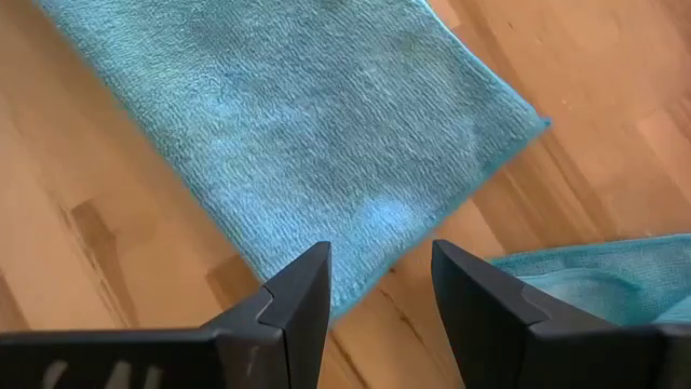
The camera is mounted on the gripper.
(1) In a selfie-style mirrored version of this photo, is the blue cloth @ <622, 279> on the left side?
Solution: Yes
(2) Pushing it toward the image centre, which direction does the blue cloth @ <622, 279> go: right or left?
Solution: Left
